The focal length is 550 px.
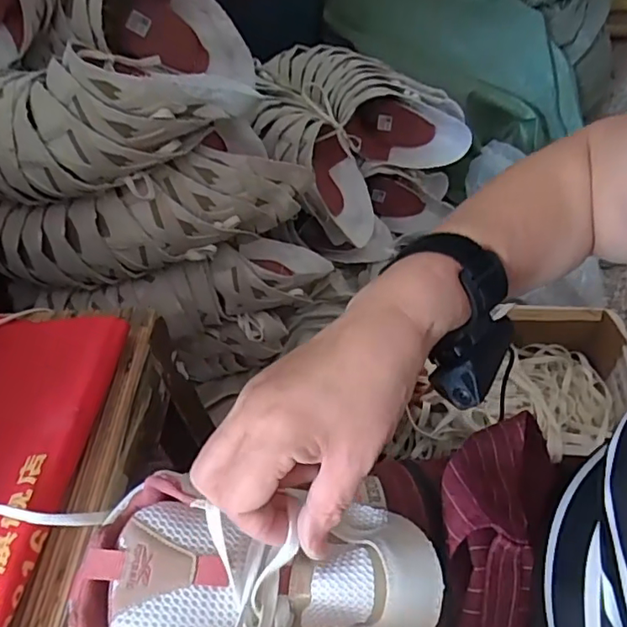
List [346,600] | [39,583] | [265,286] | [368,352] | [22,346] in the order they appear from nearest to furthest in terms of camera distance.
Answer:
[368,352]
[346,600]
[39,583]
[22,346]
[265,286]

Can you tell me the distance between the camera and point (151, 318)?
0.452 metres

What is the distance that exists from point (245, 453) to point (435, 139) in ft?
2.889

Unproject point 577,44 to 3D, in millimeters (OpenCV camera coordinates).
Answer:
(566, -570, 1192)

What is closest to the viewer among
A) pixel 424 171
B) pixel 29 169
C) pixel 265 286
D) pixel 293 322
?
pixel 29 169

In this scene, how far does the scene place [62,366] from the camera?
0.393 m

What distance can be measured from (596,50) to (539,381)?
860 millimetres

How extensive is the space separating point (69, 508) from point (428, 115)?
854 mm

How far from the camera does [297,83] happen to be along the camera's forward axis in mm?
1056

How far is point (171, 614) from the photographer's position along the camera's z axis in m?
0.291

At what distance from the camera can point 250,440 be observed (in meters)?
0.252

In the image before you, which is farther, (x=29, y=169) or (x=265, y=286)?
(x=265, y=286)

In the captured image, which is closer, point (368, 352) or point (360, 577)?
point (368, 352)

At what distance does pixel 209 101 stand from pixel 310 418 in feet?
1.489

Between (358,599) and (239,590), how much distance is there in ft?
0.216

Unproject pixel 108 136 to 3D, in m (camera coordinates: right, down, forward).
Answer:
(-0.214, -0.183, 0.589)

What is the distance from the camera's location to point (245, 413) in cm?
26.1

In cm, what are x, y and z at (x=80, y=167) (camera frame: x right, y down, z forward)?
(-25.0, -15.4, 60.2)

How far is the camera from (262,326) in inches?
33.10

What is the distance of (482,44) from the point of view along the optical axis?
1.144m

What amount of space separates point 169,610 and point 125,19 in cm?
72.1

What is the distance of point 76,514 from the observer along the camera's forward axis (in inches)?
13.38

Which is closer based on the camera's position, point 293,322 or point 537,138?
point 293,322
